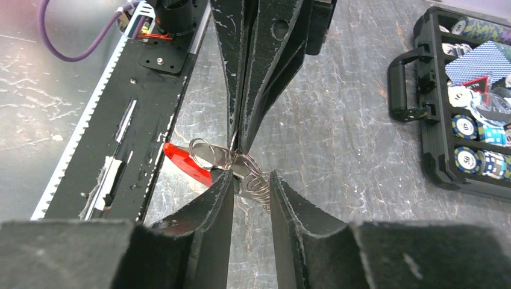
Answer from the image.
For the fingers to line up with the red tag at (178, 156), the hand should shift 2 inches to the left.
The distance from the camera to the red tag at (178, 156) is 8 inches.
